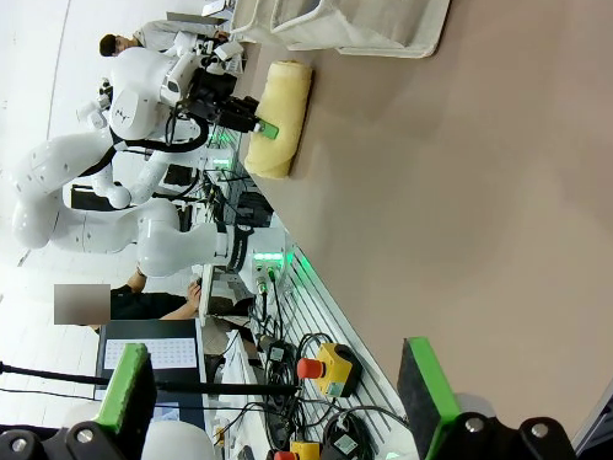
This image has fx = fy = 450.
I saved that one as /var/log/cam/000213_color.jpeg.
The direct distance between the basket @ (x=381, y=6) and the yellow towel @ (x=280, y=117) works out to 38.8cm.
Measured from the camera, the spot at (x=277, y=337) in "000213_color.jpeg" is 116.6cm away.
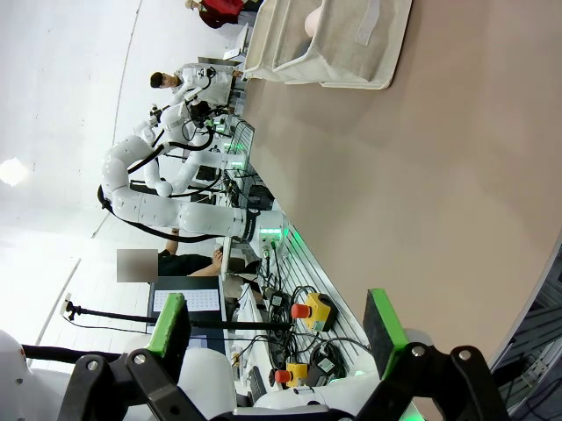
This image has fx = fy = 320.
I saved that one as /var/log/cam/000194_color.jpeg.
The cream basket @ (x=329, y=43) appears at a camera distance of 37.2cm.
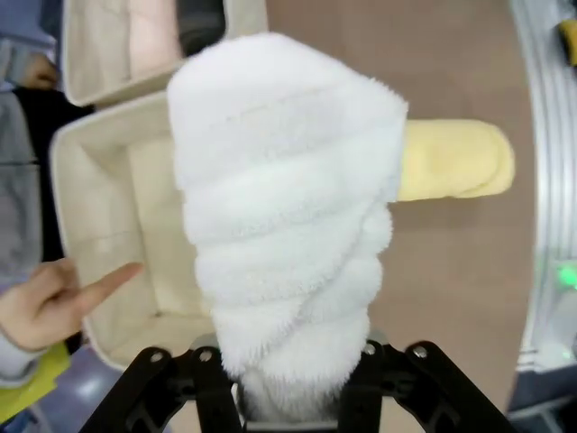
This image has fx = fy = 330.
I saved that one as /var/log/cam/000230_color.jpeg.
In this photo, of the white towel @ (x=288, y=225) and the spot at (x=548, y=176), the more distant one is the spot at (x=548, y=176).
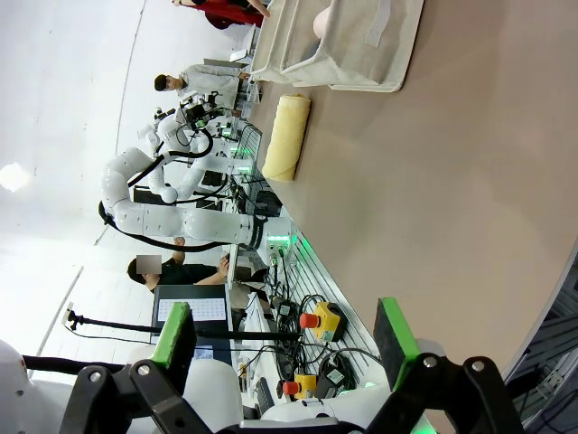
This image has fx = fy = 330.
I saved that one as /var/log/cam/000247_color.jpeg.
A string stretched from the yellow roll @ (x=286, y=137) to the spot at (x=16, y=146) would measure 480.9cm.
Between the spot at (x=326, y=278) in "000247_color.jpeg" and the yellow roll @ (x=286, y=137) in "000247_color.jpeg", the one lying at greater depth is the spot at (x=326, y=278) in "000247_color.jpeg".
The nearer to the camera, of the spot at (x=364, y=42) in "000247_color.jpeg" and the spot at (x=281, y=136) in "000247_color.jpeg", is the spot at (x=364, y=42) in "000247_color.jpeg".
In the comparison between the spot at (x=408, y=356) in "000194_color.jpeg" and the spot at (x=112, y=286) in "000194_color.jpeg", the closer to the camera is the spot at (x=408, y=356) in "000194_color.jpeg".
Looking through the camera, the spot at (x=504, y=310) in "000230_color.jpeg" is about 35.0cm away.
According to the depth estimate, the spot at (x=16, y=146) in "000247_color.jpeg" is 342.3cm from the camera.
